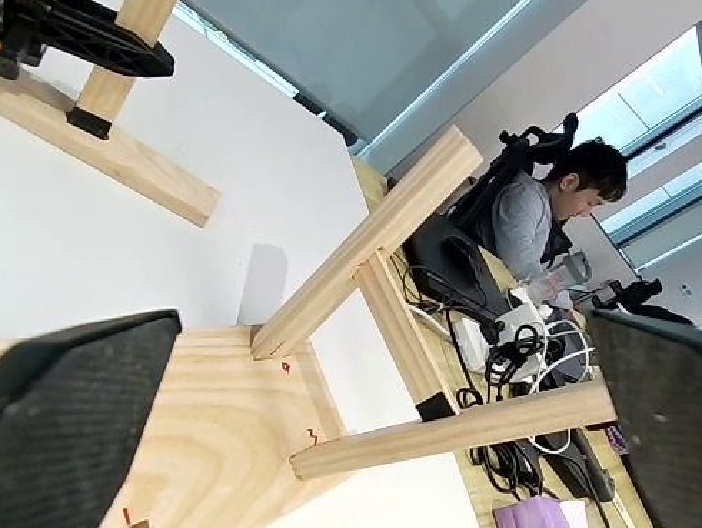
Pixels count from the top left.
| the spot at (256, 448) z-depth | 28.5 cm |
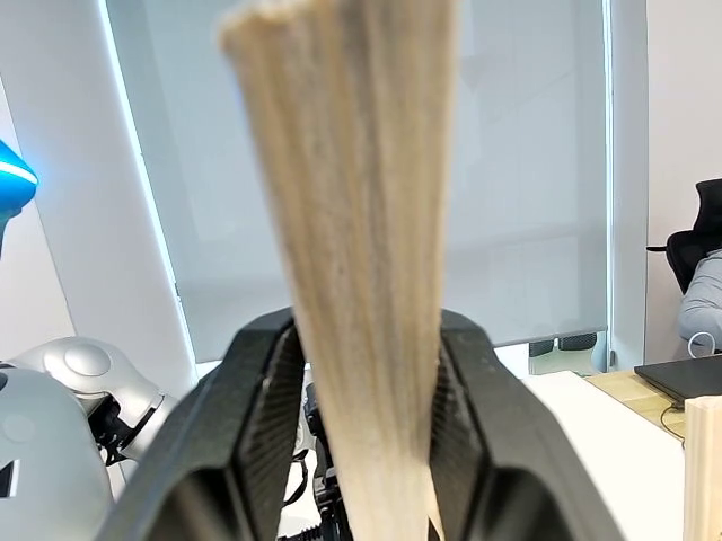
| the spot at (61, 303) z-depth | 97.0 cm |
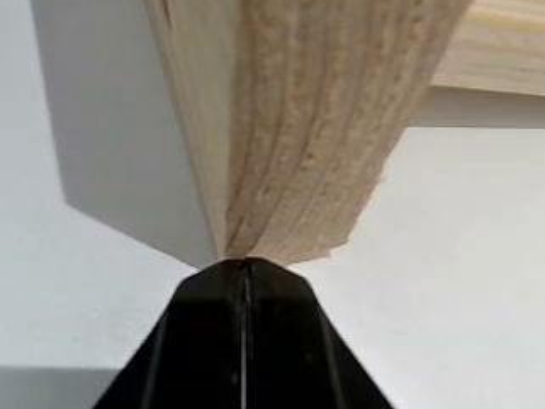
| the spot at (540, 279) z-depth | 11.7 cm |
